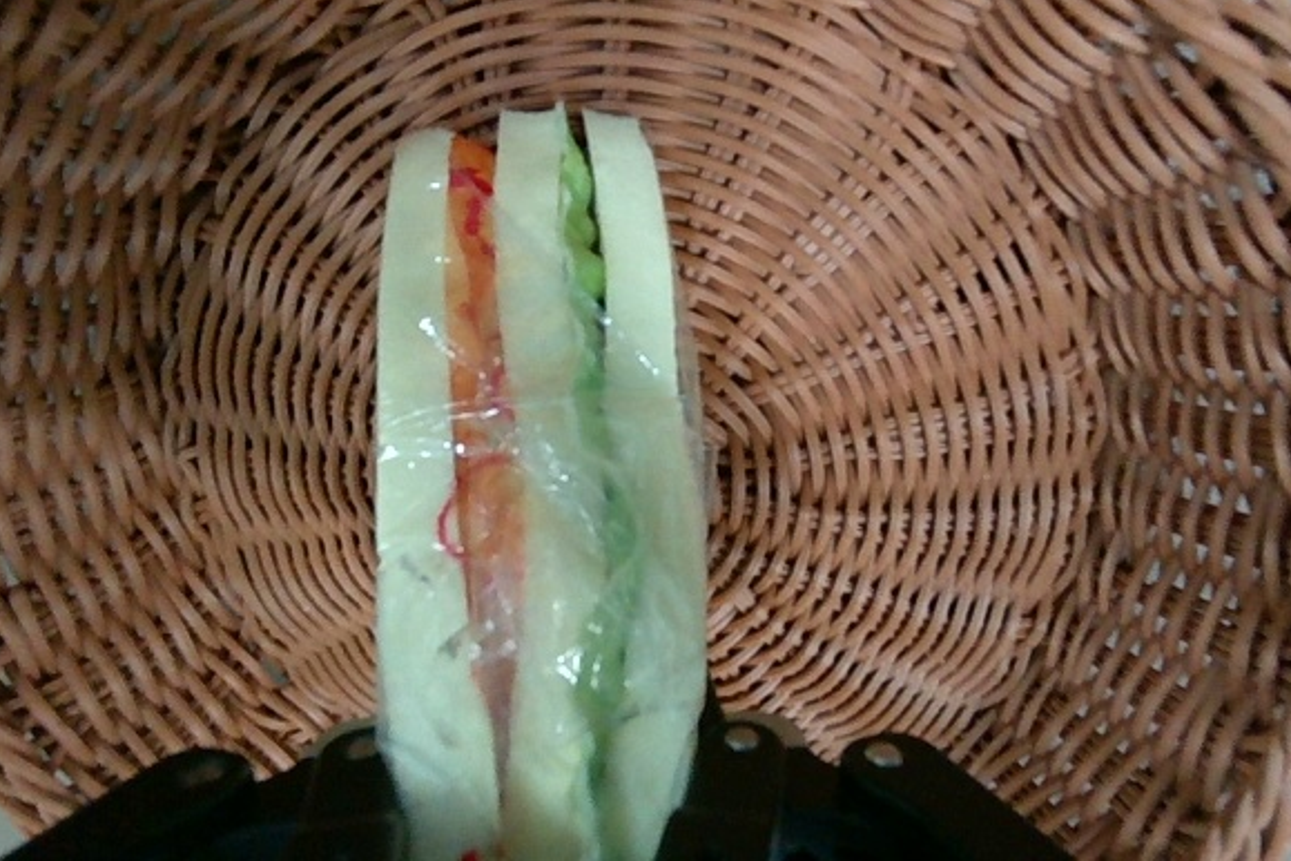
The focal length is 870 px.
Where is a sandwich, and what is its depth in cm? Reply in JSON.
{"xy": [538, 502], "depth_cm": 11.9}
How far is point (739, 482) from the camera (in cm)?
21.7
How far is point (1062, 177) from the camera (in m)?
0.179
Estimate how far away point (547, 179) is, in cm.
13.8
